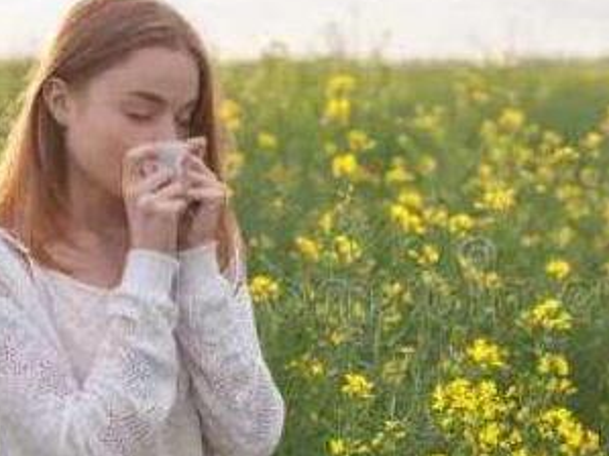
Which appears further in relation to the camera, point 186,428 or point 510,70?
point 510,70

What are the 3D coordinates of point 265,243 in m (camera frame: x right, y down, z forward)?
(-0.12, 0.05, 6.23)

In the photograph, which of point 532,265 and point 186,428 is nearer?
point 186,428

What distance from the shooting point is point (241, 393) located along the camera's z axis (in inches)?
104

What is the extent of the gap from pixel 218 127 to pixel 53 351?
0.43 m

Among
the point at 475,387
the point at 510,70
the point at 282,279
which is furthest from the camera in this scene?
the point at 510,70

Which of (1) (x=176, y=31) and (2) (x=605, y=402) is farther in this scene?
(2) (x=605, y=402)

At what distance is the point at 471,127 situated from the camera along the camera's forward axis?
10.9m

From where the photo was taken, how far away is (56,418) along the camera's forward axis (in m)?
2.55

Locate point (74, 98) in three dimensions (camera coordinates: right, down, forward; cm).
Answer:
(-31, -18, 273)

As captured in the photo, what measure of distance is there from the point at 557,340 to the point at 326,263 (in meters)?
0.63

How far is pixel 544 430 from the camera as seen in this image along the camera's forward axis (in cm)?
423

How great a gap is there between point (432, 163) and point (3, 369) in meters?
5.44

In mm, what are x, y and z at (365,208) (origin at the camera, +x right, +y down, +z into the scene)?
(218, -69, 7087)

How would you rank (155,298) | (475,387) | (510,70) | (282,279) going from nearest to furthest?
(155,298), (475,387), (282,279), (510,70)

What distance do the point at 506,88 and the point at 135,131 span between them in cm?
1078

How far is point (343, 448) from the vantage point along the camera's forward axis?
3.96 metres

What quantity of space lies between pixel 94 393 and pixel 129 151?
1.06ft

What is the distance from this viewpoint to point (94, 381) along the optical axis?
257 centimetres

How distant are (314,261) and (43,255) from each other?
2.91 m

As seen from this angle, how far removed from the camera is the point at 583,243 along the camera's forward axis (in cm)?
691

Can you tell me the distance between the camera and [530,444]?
431cm

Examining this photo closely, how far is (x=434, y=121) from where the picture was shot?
9945 mm
